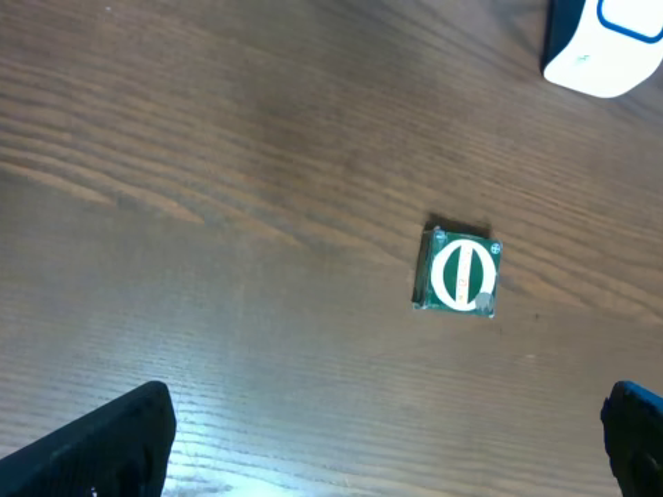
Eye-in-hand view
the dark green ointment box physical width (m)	0.065
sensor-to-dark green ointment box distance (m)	0.359
